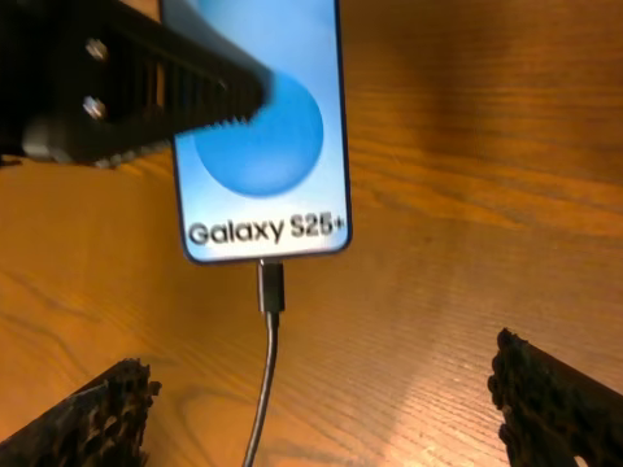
<question>Estimate depth: the surface at x=335, y=200. Measure in cm. Reply in plain English.</question>
<answer>The depth is 18 centimeters.</answer>
<question>Tell me the distance from the viewpoint to the surface at x=570, y=353. Measure in cm. Reply in plain English.</question>
<answer>The camera is 24 centimeters from the surface at x=570, y=353.</answer>
<question>Estimate how far from the lens the surface at x=596, y=158 is. Measure in cm. Reply in plain English.</question>
<answer>Maybe 24 centimeters.</answer>
